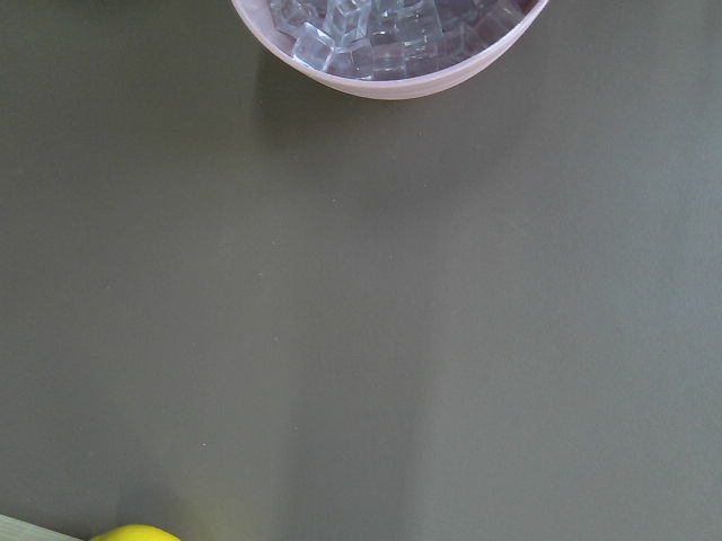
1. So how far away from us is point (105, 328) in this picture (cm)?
~40.2 cm
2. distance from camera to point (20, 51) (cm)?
~42.7 cm
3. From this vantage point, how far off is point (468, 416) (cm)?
~34.9 cm
